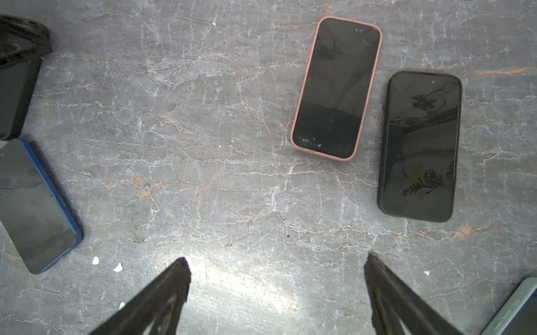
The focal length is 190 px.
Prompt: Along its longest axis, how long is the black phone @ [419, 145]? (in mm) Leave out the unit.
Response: 150

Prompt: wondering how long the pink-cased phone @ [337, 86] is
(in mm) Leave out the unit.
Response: 153

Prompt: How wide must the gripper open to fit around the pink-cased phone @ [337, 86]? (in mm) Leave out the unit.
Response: 74

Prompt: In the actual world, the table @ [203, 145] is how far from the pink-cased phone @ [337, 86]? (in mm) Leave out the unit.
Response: 168

